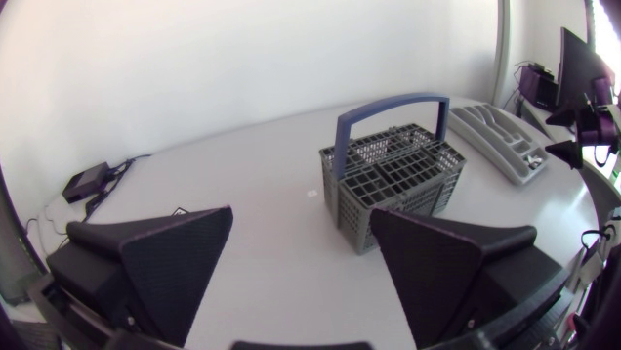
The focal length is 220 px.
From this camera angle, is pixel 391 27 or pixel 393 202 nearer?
pixel 393 202

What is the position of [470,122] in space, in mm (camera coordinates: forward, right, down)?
(576, 528, -159)

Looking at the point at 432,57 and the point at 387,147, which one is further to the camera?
the point at 432,57

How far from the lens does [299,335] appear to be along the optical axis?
0.807 ft

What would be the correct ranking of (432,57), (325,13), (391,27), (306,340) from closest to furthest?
(306,340) → (325,13) → (391,27) → (432,57)

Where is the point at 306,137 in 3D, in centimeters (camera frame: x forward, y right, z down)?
(63.1, -1.2, -10.8)

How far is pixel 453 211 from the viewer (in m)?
0.374

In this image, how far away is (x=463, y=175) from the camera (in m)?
0.444

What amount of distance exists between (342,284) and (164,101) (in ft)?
2.360

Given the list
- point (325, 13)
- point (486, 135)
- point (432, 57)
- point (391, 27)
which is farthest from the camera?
point (432, 57)

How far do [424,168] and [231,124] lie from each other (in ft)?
2.051

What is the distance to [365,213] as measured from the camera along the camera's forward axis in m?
0.264

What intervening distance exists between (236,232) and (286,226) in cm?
9.6

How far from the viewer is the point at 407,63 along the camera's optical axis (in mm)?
764

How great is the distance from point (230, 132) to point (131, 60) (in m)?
0.441

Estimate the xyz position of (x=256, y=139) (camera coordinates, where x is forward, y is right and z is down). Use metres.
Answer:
(0.649, -0.164, -0.107)

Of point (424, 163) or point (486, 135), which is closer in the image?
point (424, 163)

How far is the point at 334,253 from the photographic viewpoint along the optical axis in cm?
34.7

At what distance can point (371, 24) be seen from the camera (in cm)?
63.4

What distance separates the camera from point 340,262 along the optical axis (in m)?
0.334

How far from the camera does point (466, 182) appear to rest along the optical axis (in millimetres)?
427

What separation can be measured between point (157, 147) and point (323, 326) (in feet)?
2.516

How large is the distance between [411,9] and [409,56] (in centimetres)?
20.4
